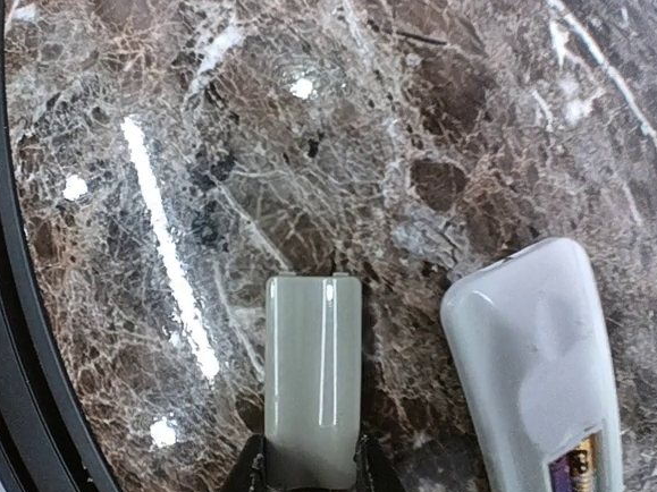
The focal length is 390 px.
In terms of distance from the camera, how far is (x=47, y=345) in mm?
99

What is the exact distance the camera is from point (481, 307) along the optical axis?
0.303 feet

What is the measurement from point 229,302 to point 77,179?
6.3 cm

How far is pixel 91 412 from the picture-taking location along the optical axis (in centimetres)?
9.9

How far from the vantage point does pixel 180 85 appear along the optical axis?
10.6cm

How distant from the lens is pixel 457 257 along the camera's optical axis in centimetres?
10.9

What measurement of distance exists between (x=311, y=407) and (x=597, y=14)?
0.611ft

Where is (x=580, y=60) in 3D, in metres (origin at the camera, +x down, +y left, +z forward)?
(-0.071, -0.097, 0.116)

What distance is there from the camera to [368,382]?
10.6 centimetres

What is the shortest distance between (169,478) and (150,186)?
9.1 centimetres

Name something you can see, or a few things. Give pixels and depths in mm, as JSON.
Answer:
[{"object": "batteries", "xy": [575, 480], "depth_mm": 91}, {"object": "remote control", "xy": [536, 367], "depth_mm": 89}]

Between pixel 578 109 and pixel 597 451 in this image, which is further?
pixel 578 109

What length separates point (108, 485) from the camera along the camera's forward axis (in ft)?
0.32

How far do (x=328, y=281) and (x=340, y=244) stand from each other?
0.046 feet

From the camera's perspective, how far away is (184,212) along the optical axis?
0.10 metres

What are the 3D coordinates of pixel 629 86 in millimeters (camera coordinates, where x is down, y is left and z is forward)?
(-66, -124, 118)
